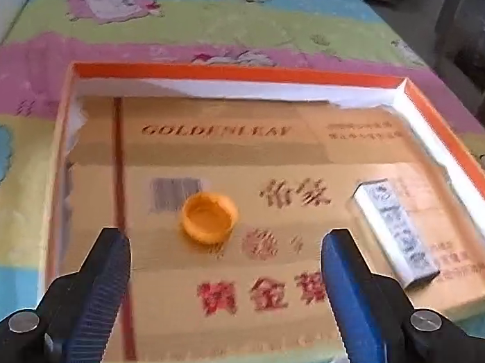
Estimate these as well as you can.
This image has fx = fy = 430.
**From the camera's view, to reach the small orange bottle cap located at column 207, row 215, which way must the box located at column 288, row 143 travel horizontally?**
left

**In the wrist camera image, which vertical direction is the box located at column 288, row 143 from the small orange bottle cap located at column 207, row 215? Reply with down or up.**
up

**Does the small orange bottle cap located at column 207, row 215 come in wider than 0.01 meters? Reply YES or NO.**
YES

